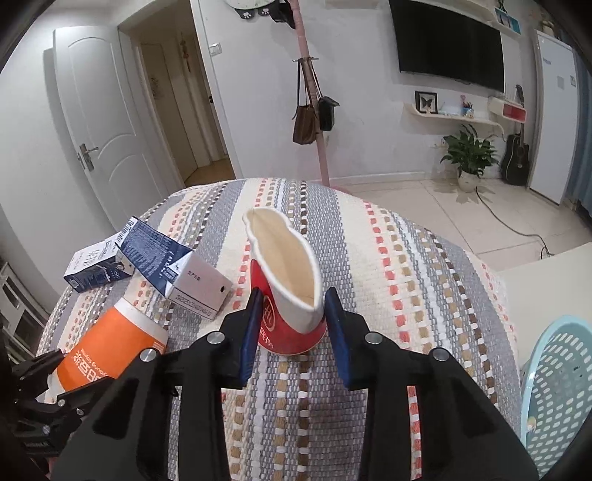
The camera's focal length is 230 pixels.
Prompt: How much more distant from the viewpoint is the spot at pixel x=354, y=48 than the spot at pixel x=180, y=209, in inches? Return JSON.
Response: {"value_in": 30.8}

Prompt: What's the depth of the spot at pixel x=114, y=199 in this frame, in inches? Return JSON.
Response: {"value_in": 48.6}

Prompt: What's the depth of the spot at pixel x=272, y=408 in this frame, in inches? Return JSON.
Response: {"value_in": 4.5}

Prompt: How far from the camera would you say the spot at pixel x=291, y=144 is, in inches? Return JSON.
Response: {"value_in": 62.8}

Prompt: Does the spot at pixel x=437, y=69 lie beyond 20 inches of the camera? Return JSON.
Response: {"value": true}

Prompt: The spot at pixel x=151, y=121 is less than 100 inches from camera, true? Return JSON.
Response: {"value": true}

